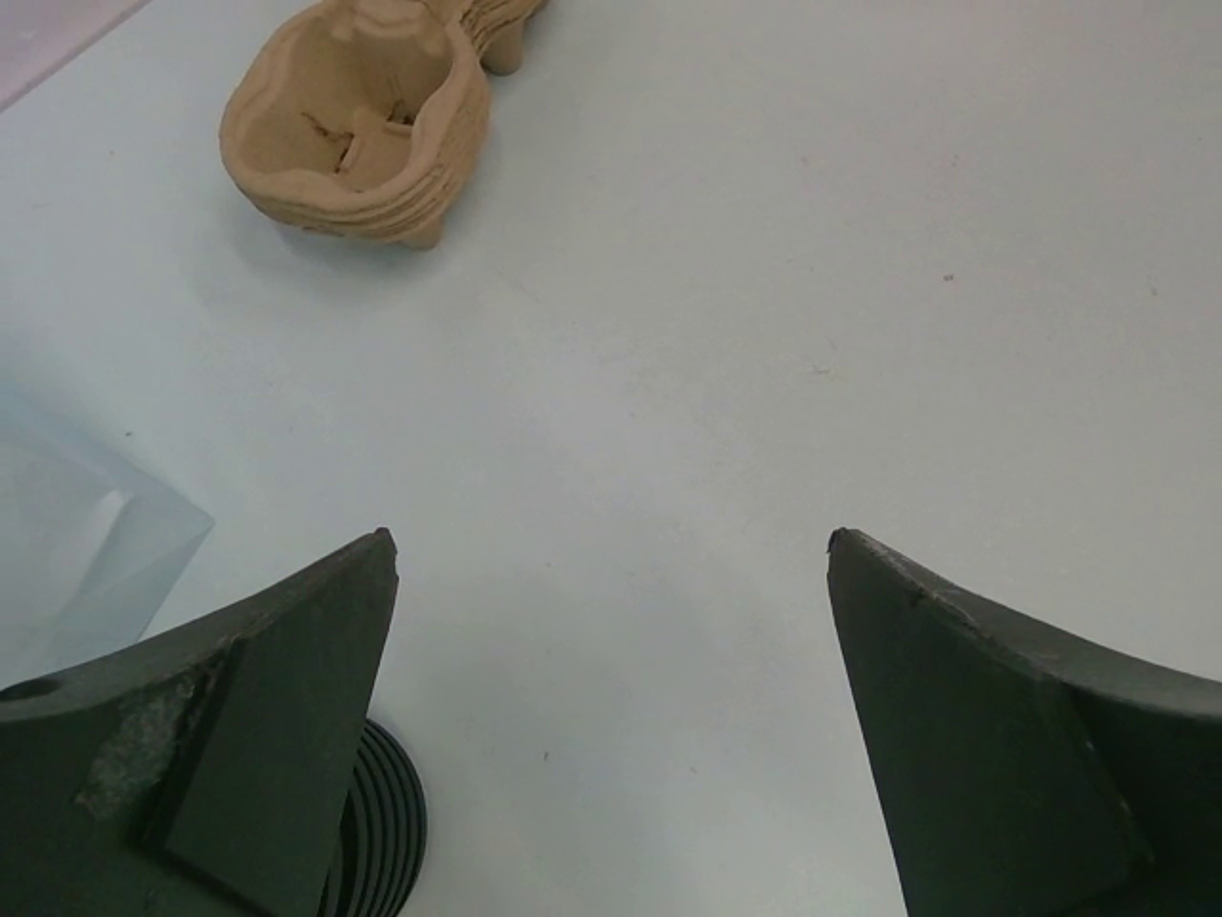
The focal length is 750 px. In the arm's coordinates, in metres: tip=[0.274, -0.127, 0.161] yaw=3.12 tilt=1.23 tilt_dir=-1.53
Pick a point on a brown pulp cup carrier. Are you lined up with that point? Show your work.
Brown pulp cup carrier: at (354, 125)
Going straight down, the gripper lands at: (675, 637)
Offset right in the image ≈ -0.145 m
Offset up in the image ≈ 0.241 m
Image right, in the arm's axes = (cos(yaw), sin(yaw)) = (cos(3.12), sin(3.12)) = (-1.000, 0.022)
Image up, in the arm's axes = (-sin(yaw), cos(yaw)) = (-0.022, -1.000)
Move = offset right * image right + offset up * image up = -0.145 * (-1.000, 0.022) + 0.241 * (-0.022, -1.000) = (0.140, -0.244) m
New position = tip + move = (0.274, -0.127) + (0.140, -0.244) = (0.414, -0.371) m
Distance to move = sqrt(0.140^2 + (-0.244)^2) = 0.281 m
Lined up (within 0.02 m)? 0.281 >= 0.02, so no
